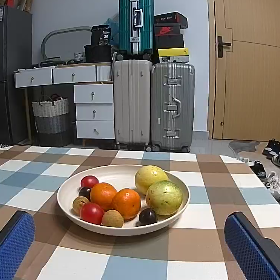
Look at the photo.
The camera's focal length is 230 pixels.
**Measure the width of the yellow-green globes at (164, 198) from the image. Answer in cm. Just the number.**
5.1

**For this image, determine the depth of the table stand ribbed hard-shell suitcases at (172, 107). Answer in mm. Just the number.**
1766

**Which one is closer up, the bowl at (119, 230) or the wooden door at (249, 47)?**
bowl

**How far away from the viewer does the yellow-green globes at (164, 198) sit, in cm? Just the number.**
28.8

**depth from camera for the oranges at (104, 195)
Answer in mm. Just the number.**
313

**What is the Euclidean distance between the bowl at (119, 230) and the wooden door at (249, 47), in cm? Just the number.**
237.9

